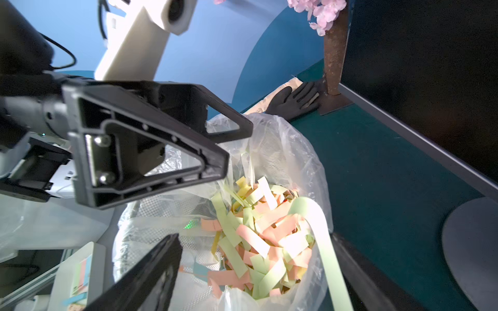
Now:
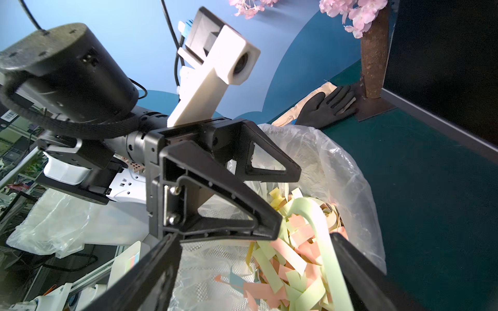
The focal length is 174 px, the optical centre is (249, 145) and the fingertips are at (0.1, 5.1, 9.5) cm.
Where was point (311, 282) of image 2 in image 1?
[273, 264]
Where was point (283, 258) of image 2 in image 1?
[248, 244]
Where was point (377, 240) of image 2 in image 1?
[327, 214]
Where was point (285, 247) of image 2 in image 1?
[250, 233]
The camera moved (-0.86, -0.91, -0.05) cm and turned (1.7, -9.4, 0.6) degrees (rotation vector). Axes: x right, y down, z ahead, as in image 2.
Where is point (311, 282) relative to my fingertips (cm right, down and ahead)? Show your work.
In image 1: (273, 264)
Lens distortion: small
With the camera's turn undone = (273, 264) rotated by (-1.7, 9.4, -0.6) degrees = (305, 276)
Parallax in x = 305 - 311 = -6 px, too small to triangulate
Estimated depth ≈ 27.0 cm
Right of the camera ≈ 9.6 cm
Down from the camera ≈ 19.9 cm
Offset = (right, down, depth) - fingertips = (9.6, 19.9, 27.0) - (0.1, 5.1, 9.5) = (9.5, 14.8, 17.5) cm
If I closed now, would that point be between the fingertips? no
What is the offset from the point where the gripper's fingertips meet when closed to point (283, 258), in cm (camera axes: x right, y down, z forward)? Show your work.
In image 1: (248, 244)
Lens distortion: small
With the camera's turn undone = (248, 244) rotated by (-1.7, 9.4, -0.6) degrees = (278, 252)
Parallax in y = 252 - 258 = -6 px, too small to triangulate
Estimated depth ≈ 31.2 cm
Right of the camera ≈ 6.0 cm
Down from the camera ≈ 18.9 cm
Offset = (right, down, depth) - fingertips = (6.0, 18.9, 31.2) - (0.1, 5.1, 9.5) = (5.9, 13.8, 21.7) cm
If I closed now, would that point be between the fingertips? no
